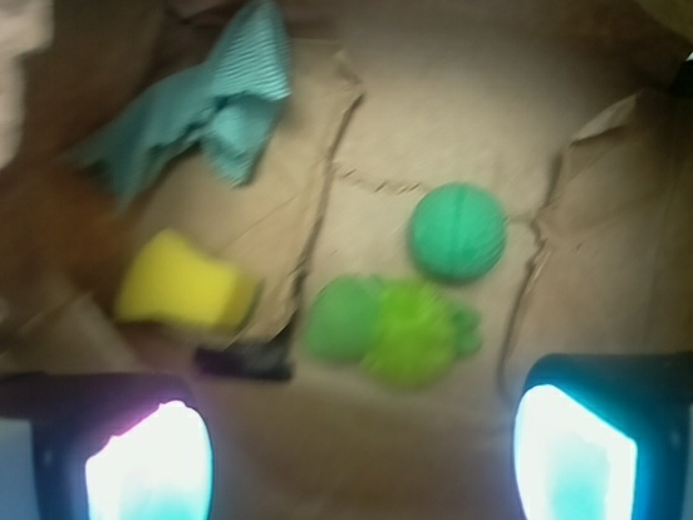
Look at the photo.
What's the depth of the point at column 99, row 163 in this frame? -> Along the camera's viewing axis, the point at column 99, row 163 is 186 millimetres out.
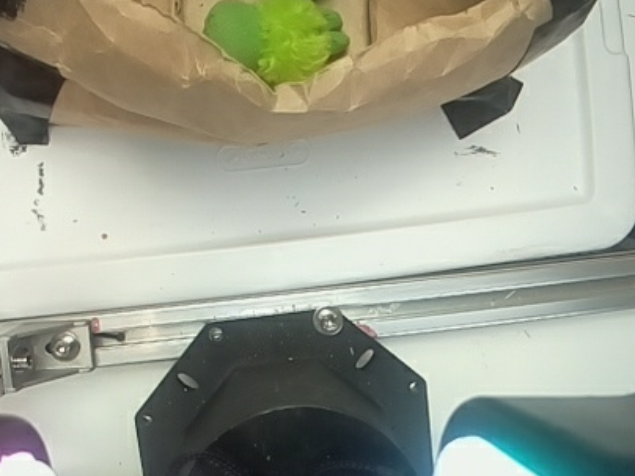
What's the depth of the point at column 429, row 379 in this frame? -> Along the camera's viewing axis, the point at column 429, row 379 is 317 millimetres out.
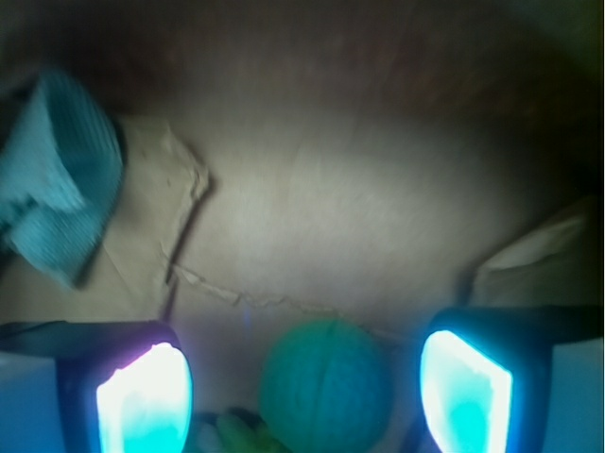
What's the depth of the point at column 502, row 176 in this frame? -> Along the camera's viewing axis, the point at column 502, row 176 is 105 millimetres out.
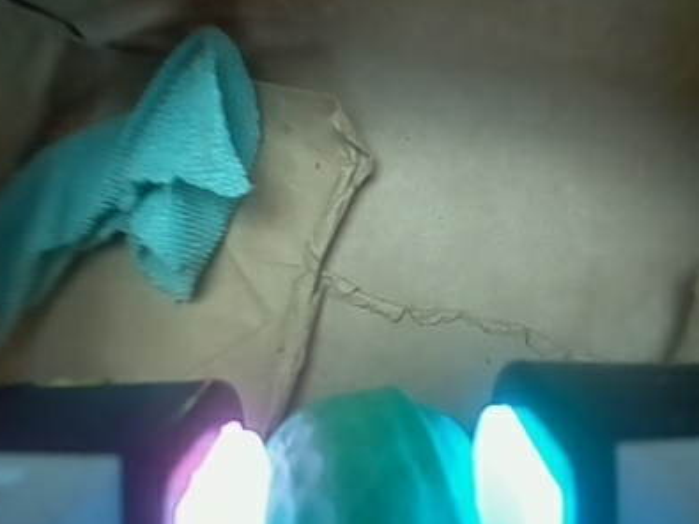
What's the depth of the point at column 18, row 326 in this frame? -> Along the camera's viewing axis, the point at column 18, row 326 is 191 millimetres out.
